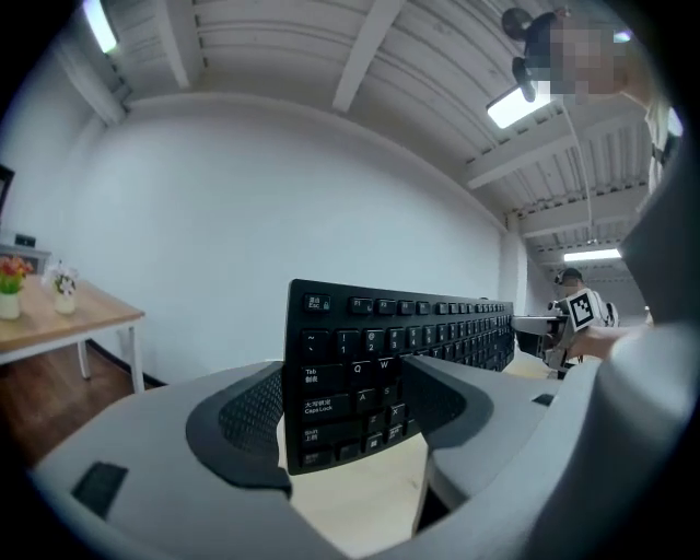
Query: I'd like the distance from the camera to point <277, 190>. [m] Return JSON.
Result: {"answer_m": 1.094}
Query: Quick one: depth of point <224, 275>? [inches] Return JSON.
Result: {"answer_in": 38.4}
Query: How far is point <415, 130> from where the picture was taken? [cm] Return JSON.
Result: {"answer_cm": 140.4}
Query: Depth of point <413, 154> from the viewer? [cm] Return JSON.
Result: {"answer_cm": 141.3}
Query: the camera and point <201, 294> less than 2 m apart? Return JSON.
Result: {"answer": true}
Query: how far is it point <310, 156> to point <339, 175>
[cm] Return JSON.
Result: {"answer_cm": 29.6}
